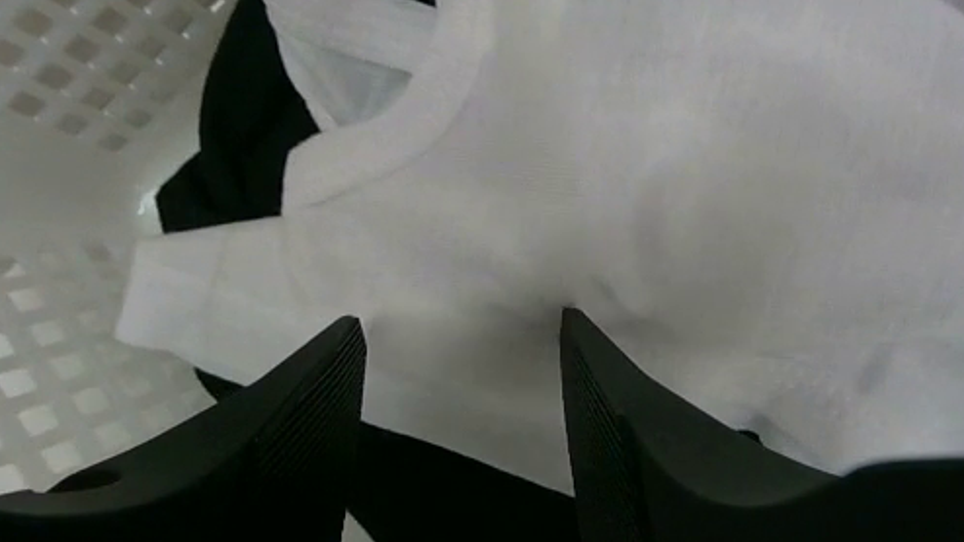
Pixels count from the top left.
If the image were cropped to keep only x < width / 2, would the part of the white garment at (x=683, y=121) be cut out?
yes
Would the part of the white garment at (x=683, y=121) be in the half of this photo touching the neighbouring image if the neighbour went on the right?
yes
